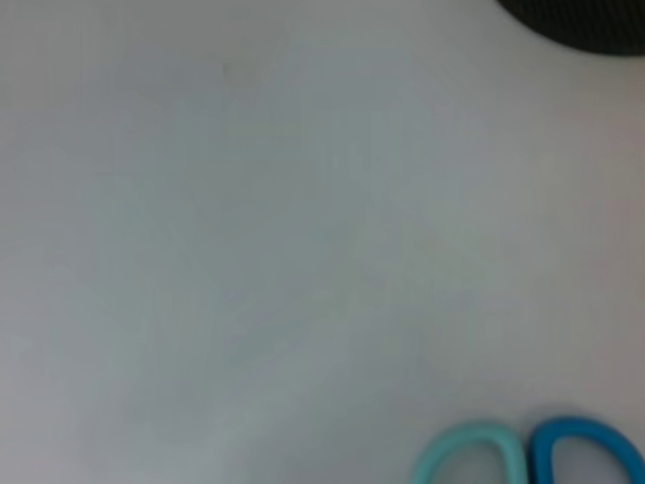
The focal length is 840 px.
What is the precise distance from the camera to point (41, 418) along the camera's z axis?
190 mm

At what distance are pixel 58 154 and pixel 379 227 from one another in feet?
0.257

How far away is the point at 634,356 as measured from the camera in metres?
0.192

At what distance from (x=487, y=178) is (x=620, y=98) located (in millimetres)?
38

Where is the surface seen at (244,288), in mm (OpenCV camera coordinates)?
(-18, 11, 196)

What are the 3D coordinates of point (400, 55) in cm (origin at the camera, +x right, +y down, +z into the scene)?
(1.9, -4.5, 20.8)

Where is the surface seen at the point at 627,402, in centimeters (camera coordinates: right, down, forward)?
(6.8, 3.6, 19.0)

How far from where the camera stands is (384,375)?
0.191 m

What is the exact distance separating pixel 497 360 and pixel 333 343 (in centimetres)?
3.7

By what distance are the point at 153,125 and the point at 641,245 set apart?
11.8cm

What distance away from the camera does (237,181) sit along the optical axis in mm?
202

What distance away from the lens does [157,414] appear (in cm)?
19.0

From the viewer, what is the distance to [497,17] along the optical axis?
0.687ft

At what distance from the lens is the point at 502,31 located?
0.209 m

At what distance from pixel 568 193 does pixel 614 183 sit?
0.011 meters

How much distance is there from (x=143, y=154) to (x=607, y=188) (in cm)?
11.0

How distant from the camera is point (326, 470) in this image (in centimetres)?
18.7

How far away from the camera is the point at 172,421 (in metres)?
0.190
